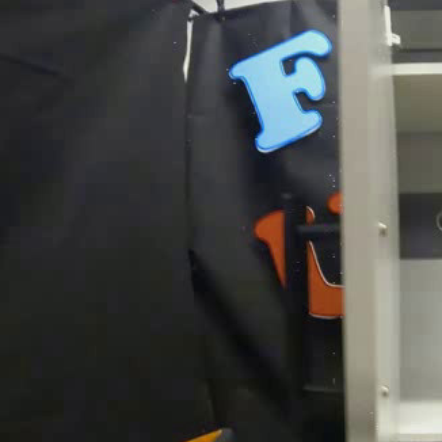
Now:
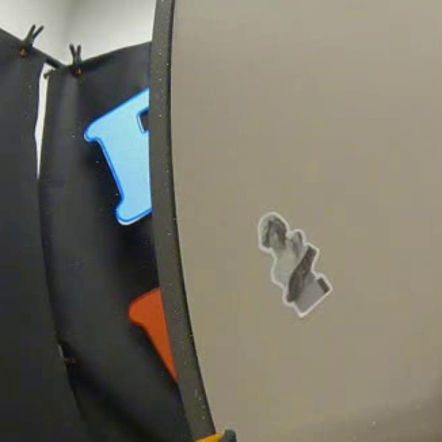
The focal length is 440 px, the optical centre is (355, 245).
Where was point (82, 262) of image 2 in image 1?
[218, 182]
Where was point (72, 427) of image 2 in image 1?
[189, 327]
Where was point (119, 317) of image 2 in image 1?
[246, 233]
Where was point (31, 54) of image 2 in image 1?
[181, 0]
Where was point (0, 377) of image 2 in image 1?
[132, 275]
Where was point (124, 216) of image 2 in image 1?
[262, 145]
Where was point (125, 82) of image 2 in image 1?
[268, 32]
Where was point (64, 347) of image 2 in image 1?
[189, 256]
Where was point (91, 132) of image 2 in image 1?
[235, 71]
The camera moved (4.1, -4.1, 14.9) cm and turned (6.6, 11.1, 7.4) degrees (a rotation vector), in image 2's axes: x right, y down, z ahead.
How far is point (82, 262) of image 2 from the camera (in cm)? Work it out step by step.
Same point in image 1: (218, 182)
Lens distortion: too large to triangulate
Estimated depth ~ 79.7 cm
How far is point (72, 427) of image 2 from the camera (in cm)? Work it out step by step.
Same point in image 1: (189, 327)
Lens distortion: too large to triangulate
Estimated depth ~ 68.6 cm
